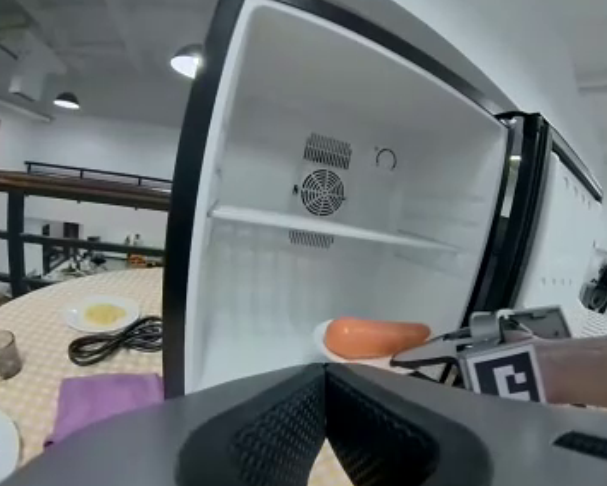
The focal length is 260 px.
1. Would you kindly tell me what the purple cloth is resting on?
A checkered tablecloth
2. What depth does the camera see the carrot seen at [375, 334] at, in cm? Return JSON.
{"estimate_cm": 30.5}
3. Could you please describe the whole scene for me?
A small white-lined fridge with a black frame stands open, and an orange carrot-shaped item sits on something white near its lower edge. To the left, a table with a checkered cloth holds a plate with something yellow on it, a coiled black cable, a purple cloth and a glass. Dark gripper jaws fill the bottom of the view, and railings and hanging lamps can be seen in the background.
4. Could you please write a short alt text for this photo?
A wide-angle view from a gripper facing a small open fridge, with a tablecloth-covered table beside it.
